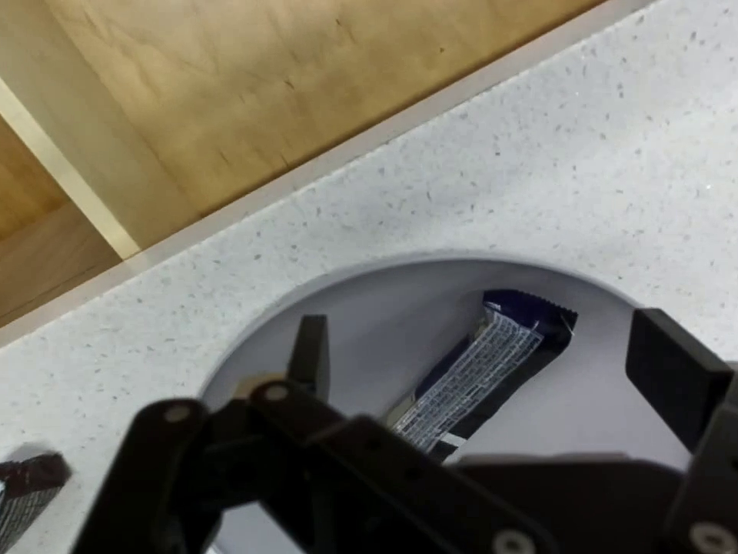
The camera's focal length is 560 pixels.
Input: In this image, is the spot at pixel x=139, y=33 over 0.23 m away from the camera?
Output: Yep.
Input: Does the camera see the spot at pixel x=500, y=155 at a greater distance than the spot at pixel x=50, y=123?
Output: Nope.
Input: Camera distance of the spot at pixel x=342, y=198?
Output: ~0.235 m.
Input: Work out how far the spot at pixel x=625, y=73 is from the camera's viewpoint.
Output: ~0.213 m.
Input: What distance separates the spot at pixel x=517, y=339 from the camera?
Output: ~0.253 m.
